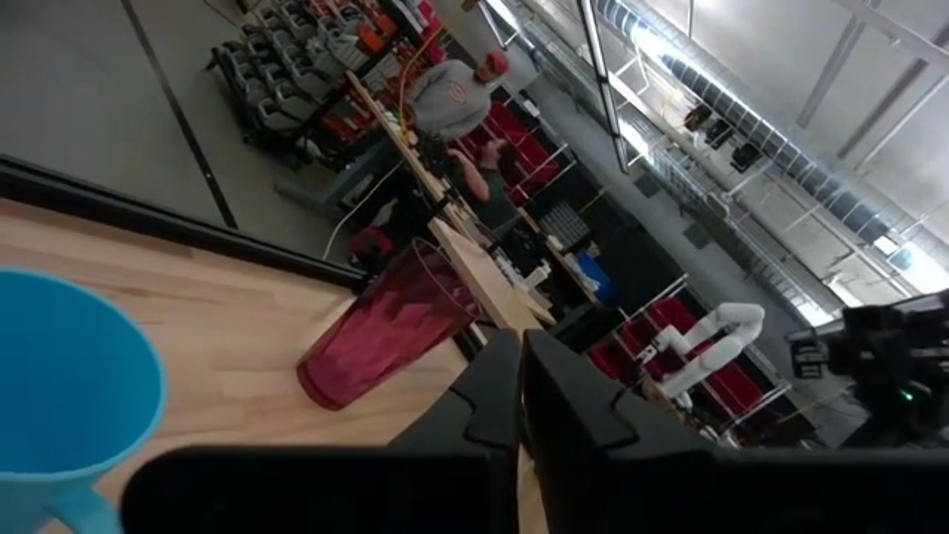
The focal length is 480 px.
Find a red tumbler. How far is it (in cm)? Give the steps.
Location: (417, 306)
Opposite edges: (307, 394), (454, 271)
Span in pixels = √((454 - 307)² + (394 - 271)²) = 192 px
True span ≈ 17.2 cm
Distance = focal length · true span / span in pixels = 480 · 17.2 / 192 = 43.0 cm
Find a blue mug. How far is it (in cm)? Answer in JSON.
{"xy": [83, 393], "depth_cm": 20.2}
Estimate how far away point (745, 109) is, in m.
3.606
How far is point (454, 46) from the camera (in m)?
4.332
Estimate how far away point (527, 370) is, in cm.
9.2
